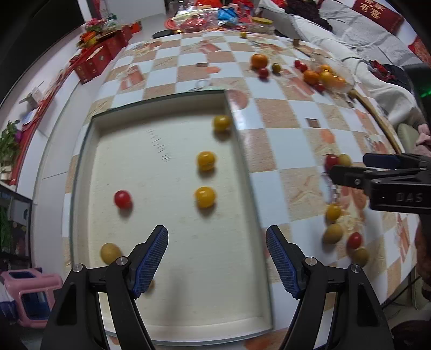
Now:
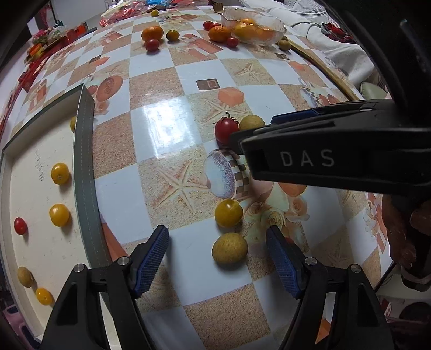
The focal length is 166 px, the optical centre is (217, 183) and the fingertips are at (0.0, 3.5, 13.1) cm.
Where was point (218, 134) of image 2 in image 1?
[326, 163]
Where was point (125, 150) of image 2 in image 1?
[266, 158]
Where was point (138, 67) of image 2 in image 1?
[257, 90]
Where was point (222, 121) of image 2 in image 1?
[329, 155]
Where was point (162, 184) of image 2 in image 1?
[296, 189]
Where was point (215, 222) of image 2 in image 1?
[324, 218]
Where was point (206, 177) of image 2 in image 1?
[320, 189]
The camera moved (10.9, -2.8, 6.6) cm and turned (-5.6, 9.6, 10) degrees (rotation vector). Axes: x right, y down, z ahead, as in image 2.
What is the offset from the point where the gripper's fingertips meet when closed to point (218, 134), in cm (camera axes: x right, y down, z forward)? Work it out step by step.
In image 1: (326, 163)
Lens distortion: too large to triangulate
Estimated depth ≈ 14.2 cm
Right of the camera = (x − centre x) × depth / focal length = (218 − 217) × 14.2 / 166 = 0.1 cm
Down from the camera = (y − centre y) × depth / focal length = (134 − 183) × 14.2 / 166 = -4.2 cm
Offset = (right, down, depth) − fingertips = (0.1, -4.2, 14.2) − (0.0, 3.5, 13.1) = (0.1, -7.7, 1.1) cm
Between the fingers? no
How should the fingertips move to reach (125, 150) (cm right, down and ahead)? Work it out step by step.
In image 1: (266, 158)
Lens distortion: too large to triangulate
Estimated depth ≈ 14.0 cm
Right of the camera ≈ -8.8 cm
Down from the camera ≈ -3.2 cm
Offset = (right, down, depth) − fingertips = (-8.8, -3.2, 14.0) − (0.0, 3.5, 13.1) = (-8.8, -6.7, 0.9) cm
Between the fingers? no
